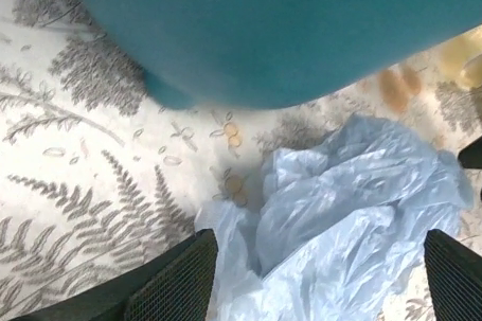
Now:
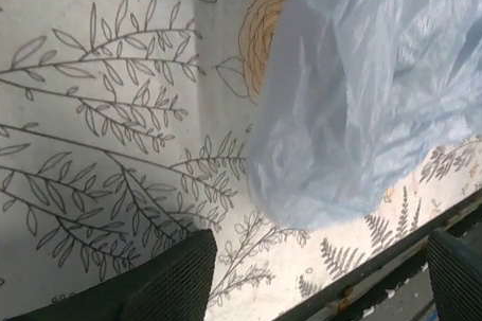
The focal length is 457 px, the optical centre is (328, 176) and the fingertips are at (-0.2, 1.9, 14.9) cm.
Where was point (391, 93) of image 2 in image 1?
out of view
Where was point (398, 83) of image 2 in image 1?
out of view
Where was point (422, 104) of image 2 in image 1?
out of view
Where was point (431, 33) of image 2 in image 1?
[278, 317]
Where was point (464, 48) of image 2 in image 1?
[304, 305]
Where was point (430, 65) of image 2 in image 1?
out of view
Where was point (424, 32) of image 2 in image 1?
[273, 320]
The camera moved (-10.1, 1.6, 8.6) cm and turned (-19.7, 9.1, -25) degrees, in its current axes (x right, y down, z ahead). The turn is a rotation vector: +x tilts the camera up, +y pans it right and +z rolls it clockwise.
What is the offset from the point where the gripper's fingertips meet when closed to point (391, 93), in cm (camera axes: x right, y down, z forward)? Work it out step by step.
Same point in image 1: out of view, so can't triangulate
Depth ≈ 14.0 cm
Right of the camera = (x - centre x) × depth / focal length = (391 - 328) × 14.0 / 457 = 1.9 cm
Down from the camera = (y - centre y) × depth / focal length = (93 - 176) × 14.0 / 457 = -2.5 cm
From the fingertips = (right, down, depth) - fingertips = (1.9, -2.5, 14.0) - (-0.2, 1.9, 14.9) = (2.1, -4.4, -0.9) cm
Between the fingers? no
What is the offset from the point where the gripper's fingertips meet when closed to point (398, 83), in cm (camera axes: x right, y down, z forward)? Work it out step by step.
Same point in image 1: out of view, so can't triangulate
Depth ≈ 14.2 cm
Right of the camera = (x - centre x) × depth / focal length = (398 - 328) × 14.2 / 457 = 2.2 cm
Down from the camera = (y - centre y) × depth / focal length = (83 - 176) × 14.2 / 457 = -2.9 cm
From the fingertips = (right, down, depth) - fingertips = (2.2, -2.9, 14.2) - (-0.2, 1.9, 14.9) = (2.4, -4.8, -0.7) cm
Between the fingers? no
